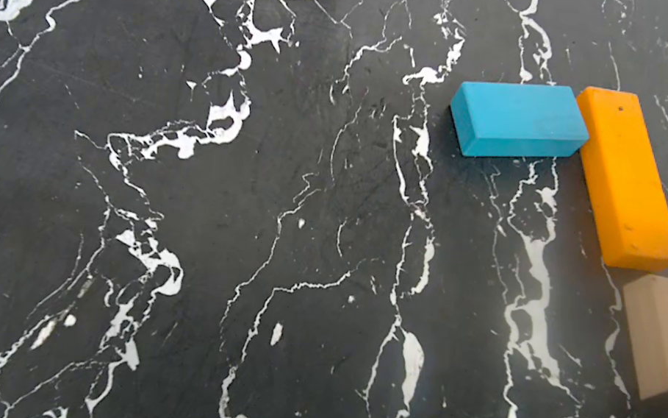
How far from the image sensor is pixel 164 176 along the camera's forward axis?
0.202m

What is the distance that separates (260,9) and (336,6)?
0.040 metres

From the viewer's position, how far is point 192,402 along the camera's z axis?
164 millimetres

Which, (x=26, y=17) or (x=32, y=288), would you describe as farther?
(x=26, y=17)

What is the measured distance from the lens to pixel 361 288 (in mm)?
199

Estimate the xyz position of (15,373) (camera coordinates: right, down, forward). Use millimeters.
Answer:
(-107, 52, 155)

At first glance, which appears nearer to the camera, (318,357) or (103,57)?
(318,357)

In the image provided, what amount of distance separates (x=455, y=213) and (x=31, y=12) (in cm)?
20.5

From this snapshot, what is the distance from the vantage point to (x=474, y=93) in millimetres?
244

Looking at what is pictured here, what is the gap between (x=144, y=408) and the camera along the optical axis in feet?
0.522

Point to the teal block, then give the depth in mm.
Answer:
[517, 121], 242 mm

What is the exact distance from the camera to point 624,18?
322 millimetres

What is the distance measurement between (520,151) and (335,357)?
13.3 cm

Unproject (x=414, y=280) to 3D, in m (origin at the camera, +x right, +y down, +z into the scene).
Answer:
(0.032, 0.029, 0.207)

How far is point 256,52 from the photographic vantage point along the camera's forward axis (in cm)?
24.3

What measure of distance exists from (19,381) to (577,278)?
0.227 meters

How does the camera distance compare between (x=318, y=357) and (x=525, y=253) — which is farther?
(x=525, y=253)

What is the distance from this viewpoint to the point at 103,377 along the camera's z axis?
160 millimetres

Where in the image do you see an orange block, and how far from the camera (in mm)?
[616, 192], 238 mm
